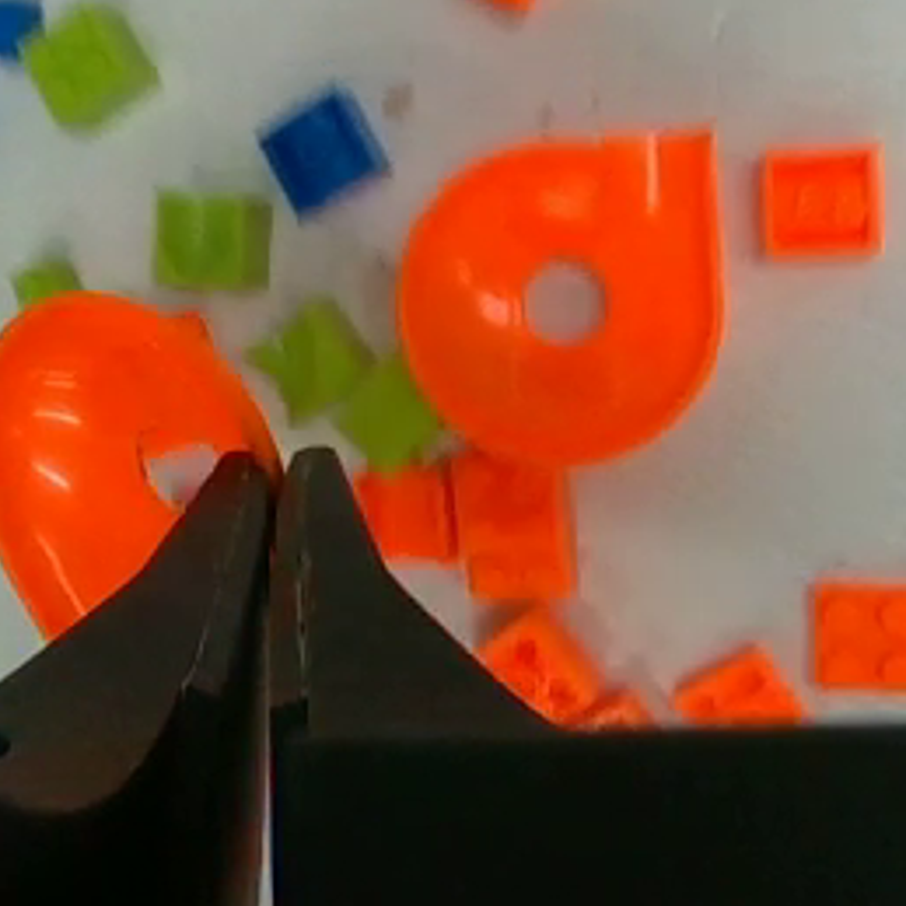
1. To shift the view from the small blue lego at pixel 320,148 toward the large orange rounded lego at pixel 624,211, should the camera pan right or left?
right
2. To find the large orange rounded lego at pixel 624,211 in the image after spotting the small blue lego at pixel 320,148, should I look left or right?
right
